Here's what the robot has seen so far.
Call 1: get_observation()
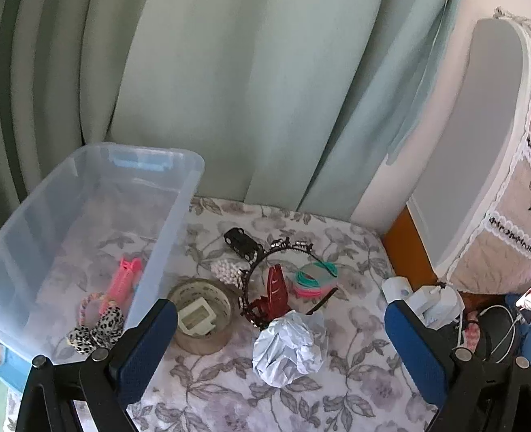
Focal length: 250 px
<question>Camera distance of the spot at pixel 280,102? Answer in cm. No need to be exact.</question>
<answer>35</answer>
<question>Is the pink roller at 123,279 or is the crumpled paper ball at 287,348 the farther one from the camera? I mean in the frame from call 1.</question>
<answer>pink roller</answer>
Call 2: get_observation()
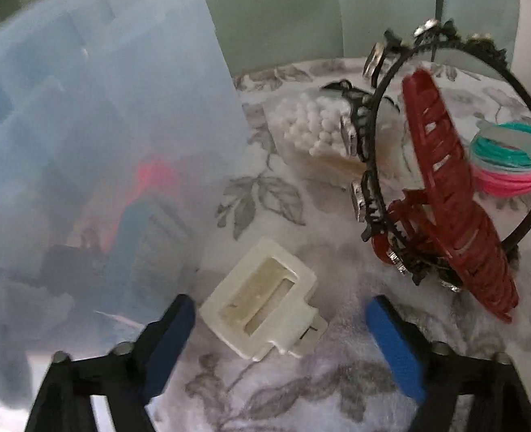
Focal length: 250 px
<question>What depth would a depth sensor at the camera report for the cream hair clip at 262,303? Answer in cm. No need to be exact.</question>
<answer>12</answer>
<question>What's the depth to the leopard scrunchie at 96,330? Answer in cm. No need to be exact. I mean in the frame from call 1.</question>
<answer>23</answer>
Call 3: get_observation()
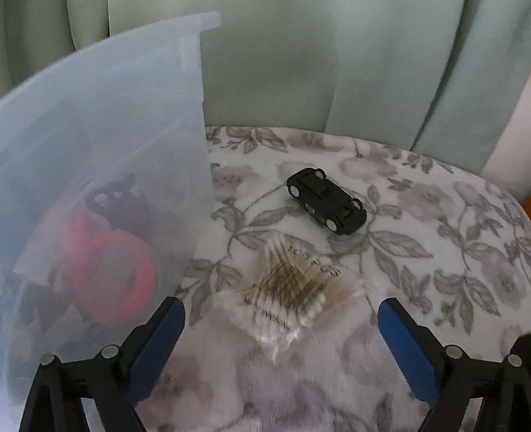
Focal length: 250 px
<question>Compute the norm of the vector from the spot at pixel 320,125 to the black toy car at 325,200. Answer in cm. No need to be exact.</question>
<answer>11</answer>
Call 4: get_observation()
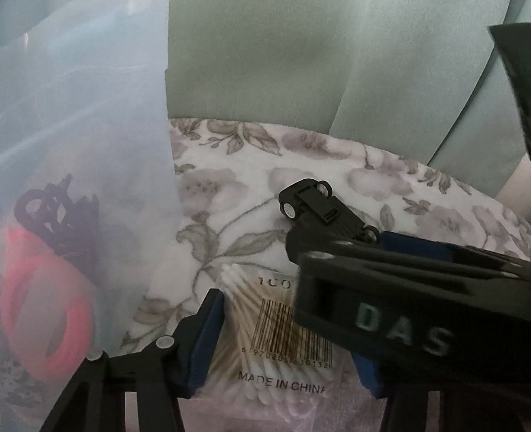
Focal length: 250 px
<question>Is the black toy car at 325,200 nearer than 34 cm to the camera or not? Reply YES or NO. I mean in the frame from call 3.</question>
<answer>YES</answer>
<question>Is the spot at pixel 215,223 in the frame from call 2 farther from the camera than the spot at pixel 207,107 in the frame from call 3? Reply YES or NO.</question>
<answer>NO</answer>
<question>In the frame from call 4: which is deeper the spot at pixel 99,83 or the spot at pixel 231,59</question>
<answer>spot at pixel 231,59</answer>
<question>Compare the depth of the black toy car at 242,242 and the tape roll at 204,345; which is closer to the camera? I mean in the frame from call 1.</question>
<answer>tape roll</answer>
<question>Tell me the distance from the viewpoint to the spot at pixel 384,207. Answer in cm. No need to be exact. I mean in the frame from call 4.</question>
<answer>19</answer>
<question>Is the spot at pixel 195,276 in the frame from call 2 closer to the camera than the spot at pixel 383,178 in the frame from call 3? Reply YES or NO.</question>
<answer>YES</answer>
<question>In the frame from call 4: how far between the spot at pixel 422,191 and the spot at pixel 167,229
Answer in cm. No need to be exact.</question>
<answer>23</answer>
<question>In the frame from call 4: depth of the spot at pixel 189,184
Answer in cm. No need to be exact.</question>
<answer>20</answer>
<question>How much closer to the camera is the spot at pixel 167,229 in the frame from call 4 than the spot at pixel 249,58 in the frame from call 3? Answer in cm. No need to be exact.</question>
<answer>6</answer>
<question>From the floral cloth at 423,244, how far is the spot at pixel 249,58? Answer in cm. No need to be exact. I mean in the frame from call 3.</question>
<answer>25</answer>
